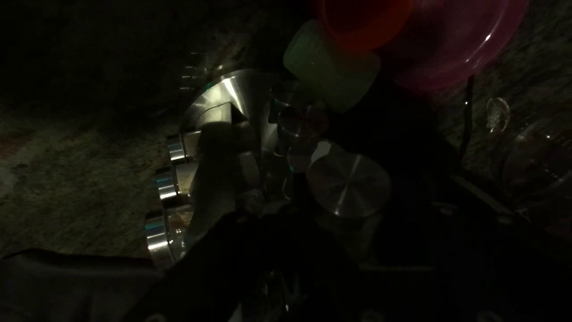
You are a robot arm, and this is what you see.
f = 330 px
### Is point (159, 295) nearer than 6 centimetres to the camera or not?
No

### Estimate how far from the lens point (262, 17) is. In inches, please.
~14.0 inches

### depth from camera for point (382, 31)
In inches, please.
~11.3 inches

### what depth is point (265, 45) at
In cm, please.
~37.3 centimetres

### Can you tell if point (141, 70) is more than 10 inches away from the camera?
Yes

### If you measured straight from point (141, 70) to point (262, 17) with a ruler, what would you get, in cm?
~14.5 centimetres

